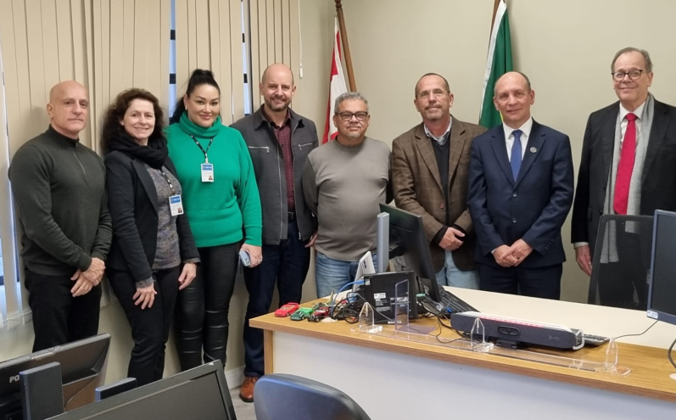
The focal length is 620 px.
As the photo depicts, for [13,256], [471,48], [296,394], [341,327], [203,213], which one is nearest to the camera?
[296,394]

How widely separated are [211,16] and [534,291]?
95.7 inches

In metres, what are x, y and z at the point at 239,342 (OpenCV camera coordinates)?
(-0.63, 0.85, 3.98)

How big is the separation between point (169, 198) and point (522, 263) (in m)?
1.82

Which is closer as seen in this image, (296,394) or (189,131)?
(296,394)

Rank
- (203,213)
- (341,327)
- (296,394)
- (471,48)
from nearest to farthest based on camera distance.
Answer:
(296,394)
(341,327)
(203,213)
(471,48)

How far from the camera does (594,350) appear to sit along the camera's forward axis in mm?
1906

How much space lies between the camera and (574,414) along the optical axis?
1710 mm

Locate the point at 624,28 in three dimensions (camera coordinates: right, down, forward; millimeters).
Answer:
(1695, -1073, 3629)

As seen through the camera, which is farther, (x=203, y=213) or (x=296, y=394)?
(x=203, y=213)

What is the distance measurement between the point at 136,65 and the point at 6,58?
0.71 m

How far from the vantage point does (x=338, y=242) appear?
11.4 ft

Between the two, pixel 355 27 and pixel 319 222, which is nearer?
pixel 319 222

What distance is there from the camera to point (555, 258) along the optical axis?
10.3 ft

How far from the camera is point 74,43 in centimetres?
295

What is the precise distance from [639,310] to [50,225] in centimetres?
245

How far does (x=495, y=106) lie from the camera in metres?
3.59

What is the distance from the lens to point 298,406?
127cm

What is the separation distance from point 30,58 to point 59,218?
737 millimetres

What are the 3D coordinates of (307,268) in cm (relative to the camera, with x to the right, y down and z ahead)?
(-19, 37, 389)

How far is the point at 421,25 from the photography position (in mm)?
4406

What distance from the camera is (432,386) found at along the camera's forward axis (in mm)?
1958

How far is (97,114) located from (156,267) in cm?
81
